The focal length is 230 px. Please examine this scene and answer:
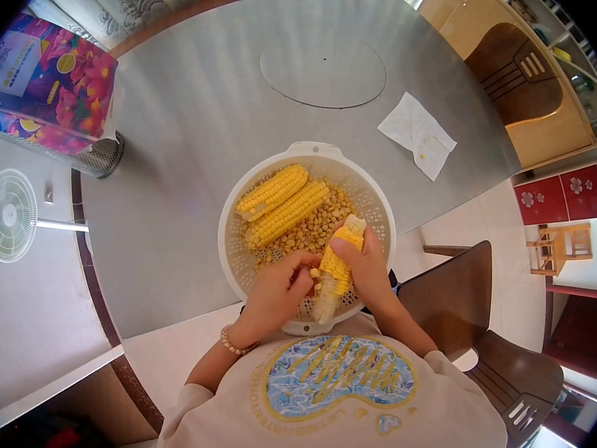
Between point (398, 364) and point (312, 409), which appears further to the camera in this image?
point (398, 364)

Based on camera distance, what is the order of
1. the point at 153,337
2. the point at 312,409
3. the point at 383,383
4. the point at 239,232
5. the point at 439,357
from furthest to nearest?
the point at 153,337
the point at 239,232
the point at 439,357
the point at 383,383
the point at 312,409

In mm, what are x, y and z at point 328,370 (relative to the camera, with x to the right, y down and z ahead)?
(31, 146, 195)

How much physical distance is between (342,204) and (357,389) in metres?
0.29

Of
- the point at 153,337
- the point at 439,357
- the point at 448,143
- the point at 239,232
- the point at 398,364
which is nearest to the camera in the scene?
the point at 398,364

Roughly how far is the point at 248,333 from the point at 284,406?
10.5 cm

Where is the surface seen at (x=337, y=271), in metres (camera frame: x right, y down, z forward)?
(0.046, 0.055, 0.265)

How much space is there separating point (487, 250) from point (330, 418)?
791mm

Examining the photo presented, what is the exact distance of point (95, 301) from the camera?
2.861 feet

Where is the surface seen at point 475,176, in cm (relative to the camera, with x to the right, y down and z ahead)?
(142.0, -40.6, 141.2)

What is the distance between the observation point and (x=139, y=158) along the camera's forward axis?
1.351 ft

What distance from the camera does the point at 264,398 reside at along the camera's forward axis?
0.543ft

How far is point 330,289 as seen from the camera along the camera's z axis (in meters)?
0.27

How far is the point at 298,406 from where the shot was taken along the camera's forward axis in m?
0.16

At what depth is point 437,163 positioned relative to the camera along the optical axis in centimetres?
41.2

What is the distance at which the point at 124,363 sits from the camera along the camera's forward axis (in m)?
0.93

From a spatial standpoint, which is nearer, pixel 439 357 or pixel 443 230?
pixel 439 357

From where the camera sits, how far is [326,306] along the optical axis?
0.890 ft

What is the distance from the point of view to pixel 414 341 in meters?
0.27

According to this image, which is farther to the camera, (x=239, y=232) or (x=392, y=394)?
(x=239, y=232)

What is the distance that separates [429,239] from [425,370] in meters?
0.98

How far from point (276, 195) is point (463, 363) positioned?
813 millimetres

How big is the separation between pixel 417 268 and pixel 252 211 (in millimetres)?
995
